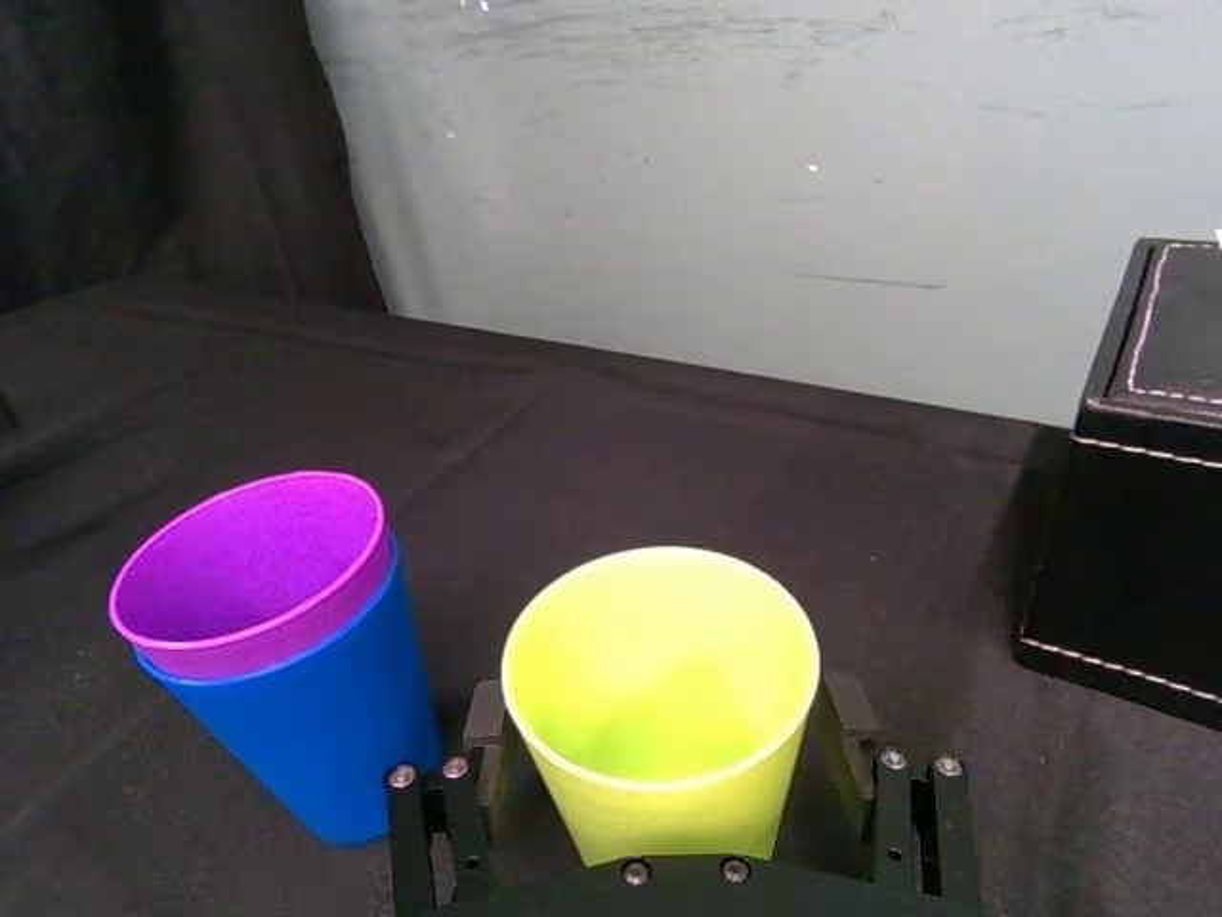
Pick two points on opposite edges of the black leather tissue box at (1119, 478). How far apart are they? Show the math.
Actual span ≈ 12.0 cm
Endpoints: (1119, 293), (1119, 694)
Span in the image = 694 - 293 = 401 px
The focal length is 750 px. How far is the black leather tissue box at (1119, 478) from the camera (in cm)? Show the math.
Depth = focal length * actual span / span in the image = 750 * 12.0 / 401 = 22.4 cm
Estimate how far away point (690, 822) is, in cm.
14.4
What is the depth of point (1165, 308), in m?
0.22
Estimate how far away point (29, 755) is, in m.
0.26
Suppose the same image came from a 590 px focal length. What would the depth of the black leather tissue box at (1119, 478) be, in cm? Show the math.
Depth = focal length * actual span / span in the image = 590 * 12.0 / 401 = 17.7 cm
